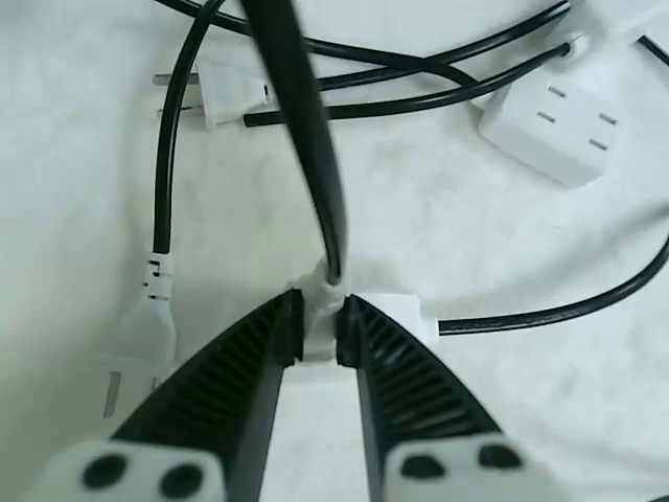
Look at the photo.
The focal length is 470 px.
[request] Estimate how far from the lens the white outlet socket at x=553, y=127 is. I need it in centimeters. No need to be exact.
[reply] 18 centimeters
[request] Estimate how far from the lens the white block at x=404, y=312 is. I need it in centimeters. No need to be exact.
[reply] 16 centimeters
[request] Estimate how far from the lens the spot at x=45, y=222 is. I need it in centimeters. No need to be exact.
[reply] 17 centimeters
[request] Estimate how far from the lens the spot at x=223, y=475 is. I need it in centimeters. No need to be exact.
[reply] 8 centimeters
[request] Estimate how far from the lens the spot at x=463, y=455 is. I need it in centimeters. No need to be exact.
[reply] 8 centimeters
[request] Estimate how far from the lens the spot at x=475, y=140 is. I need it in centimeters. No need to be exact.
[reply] 19 centimeters
